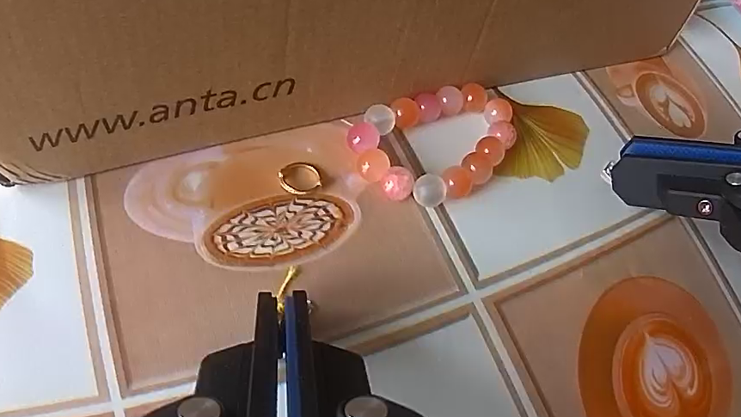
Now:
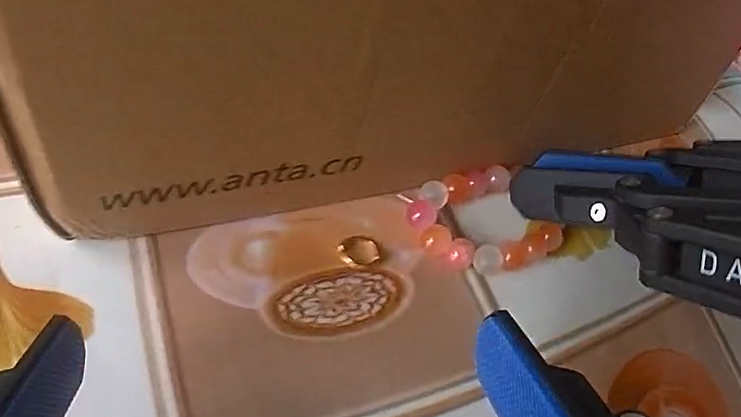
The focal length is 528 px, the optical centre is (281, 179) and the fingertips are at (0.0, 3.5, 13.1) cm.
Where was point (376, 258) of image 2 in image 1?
[318, 183]
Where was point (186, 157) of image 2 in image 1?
[106, 90]
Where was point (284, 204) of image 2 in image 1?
[221, 134]
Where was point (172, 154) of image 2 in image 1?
[91, 87]
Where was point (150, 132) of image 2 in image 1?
[59, 67]
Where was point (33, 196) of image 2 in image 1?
out of view
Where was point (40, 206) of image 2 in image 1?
out of view
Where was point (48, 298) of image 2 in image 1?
out of view
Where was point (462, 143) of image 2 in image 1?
[408, 63]
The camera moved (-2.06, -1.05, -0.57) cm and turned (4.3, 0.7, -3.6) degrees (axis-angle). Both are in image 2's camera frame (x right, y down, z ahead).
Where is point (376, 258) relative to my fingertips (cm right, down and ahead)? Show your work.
Match in image 1: (318, 183)
Lens distortion: small
With the camera's turn undone = (318, 183) rotated by (-4.3, -0.7, 3.6) degrees = (310, 225)
Disparity in x = 310 - 376 = -66 px
Pixels from centre = 310 - 281 = 29 px
Depth = (focal length * move right - pixels from centre * move ahead) / disparity = (528 * (-2.06) - 29 * (-0.57)) / (-66) = (-1087.68 - (-16.53)) / (-66) = -1071.15 / (-66) = 16.2 cm
Right of the camera = (x - centre x) * depth / focal length = (376 - 281) * 16.2 / 528 = 2.9 cm
Down from the camera = (y - centre y) * depth / focal length = (258 - 179) * 16.2 / 528 = 2.4 cm
Offset = (right, down, depth) - fingertips = (2.9, 2.4, 16.2) - (0.0, 3.5, 13.1) = (2.9, -1.1, 3.1) cm
Is that point where the fingertips would close? no
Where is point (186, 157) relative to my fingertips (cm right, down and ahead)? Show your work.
Match in image 1: (106, 90)
Lens distortion: too large to triangulate
Depth ~ 13.4 cm
Right of the camera = (x - centre x) * depth / focal length = (186 - 281) * 13.4 / 528 = -2.4 cm
Down from the camera = (y - centre y) * depth / focal length = (157 - 179) * 13.4 / 528 = -0.6 cm
Offset = (right, down, depth) - fingertips = (-2.4, -0.6, 13.4) - (0.0, 3.5, 13.1) = (-2.4, -4.1, 0.3) cm
Is that point where the fingertips would close? no
